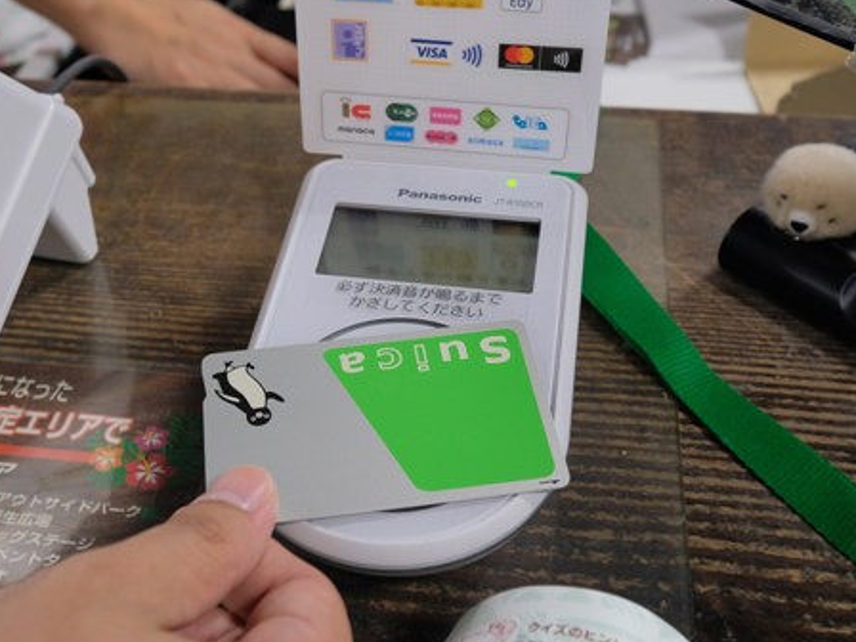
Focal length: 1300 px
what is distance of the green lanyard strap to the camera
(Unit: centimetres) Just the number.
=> 37.5
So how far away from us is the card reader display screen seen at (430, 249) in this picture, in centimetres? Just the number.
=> 41.8
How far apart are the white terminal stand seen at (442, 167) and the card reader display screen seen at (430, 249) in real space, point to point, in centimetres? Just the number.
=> 3.2
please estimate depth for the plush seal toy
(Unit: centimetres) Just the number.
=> 42.5
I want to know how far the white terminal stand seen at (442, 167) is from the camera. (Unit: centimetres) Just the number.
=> 43.3
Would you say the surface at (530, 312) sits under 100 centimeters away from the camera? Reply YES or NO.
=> YES
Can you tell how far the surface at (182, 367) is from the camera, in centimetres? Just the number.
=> 43.1
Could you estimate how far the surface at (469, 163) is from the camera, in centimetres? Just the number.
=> 43.2
